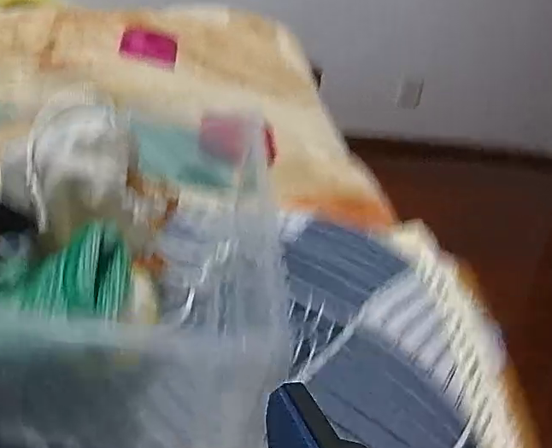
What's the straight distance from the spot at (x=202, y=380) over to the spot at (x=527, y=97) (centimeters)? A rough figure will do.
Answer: 211 cm
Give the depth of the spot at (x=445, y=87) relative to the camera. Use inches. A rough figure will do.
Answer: I'd estimate 71 in.
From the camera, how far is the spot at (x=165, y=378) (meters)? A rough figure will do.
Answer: Close to 0.14 m.
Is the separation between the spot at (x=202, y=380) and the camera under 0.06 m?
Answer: no
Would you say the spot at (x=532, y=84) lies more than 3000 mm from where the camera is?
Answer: no
